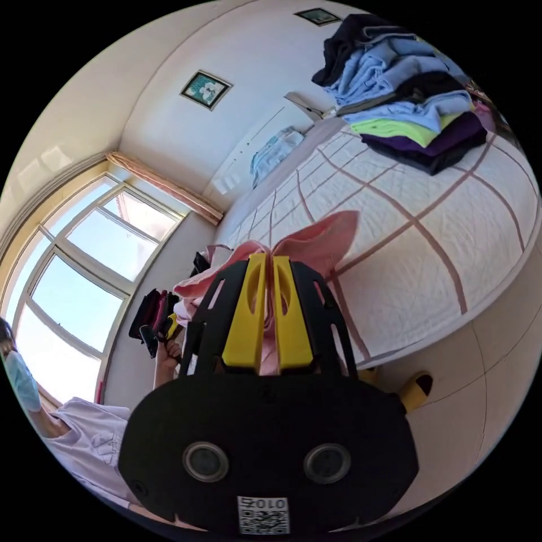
**Question:** Can you tell how far point [337, 292] is from the camera in meters? Just the number.
**Answer:** 0.272

**Question:** Is point [153, 187] in excess of 0.6 m from the lens? Return a boolean.
**Answer:** True

**Question:** Roughly how far is point [196, 230] from point [359, 393] in the actual scene in meters? Just the number.
**Answer:** 2.199

**Question:** Does the camera see point [294, 177] from a shorter distance than point [216, 182]? Return a boolean.
**Answer:** True

**Question:** Guess how far point [196, 230] is from the lens. (in meters) Just the number.
**Answer:** 1.887

**Question:** Looking at this photo, what's the depth of point [359, 393] in meters? Just the number.
**Answer:** 0.043

